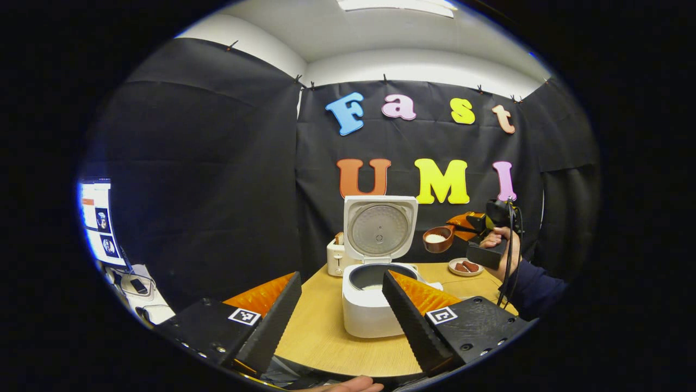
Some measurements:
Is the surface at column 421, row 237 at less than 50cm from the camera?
no
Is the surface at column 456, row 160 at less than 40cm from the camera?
no
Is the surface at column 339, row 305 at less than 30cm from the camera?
no
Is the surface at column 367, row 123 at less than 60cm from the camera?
no
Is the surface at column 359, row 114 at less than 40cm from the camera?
no
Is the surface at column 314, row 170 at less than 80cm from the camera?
no
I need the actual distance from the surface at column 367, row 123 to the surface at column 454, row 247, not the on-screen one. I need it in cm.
Around 102.4cm.
